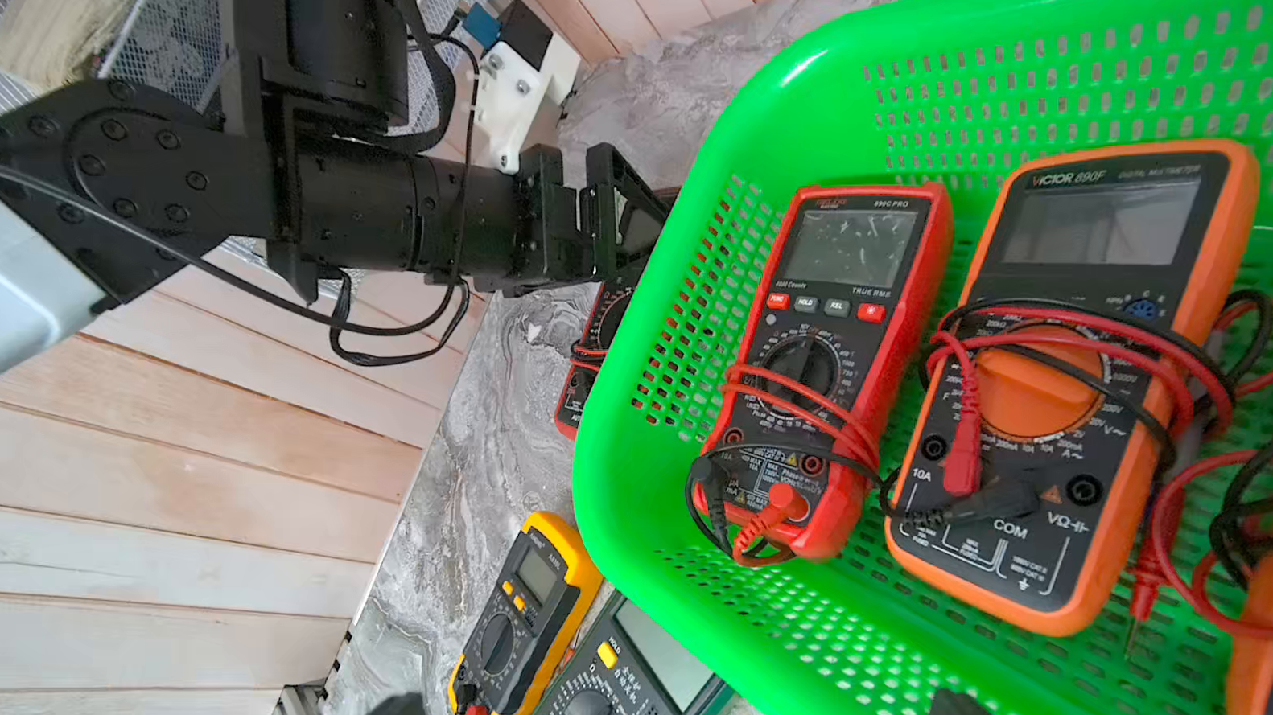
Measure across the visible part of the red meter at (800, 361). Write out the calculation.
Actual size ≈ 7.7 cm
Edge pixels: (743, 341), (896, 395)
Apparent size = √((896 − 743)² + (395 − 341)²) = 162 px
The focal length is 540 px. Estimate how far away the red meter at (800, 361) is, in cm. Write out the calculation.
Depth = focal length × actual size ÷ apparent size = 540 × 7.7 ÷ 162 = 25.7 cm
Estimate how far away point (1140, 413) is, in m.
0.175
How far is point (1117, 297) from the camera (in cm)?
19.3
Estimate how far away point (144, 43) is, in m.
0.355
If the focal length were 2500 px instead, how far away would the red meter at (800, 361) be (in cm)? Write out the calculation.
Depth = focal length × actual size ÷ apparent size = 2500 × 7.7 ÷ 162 = 118.8 cm
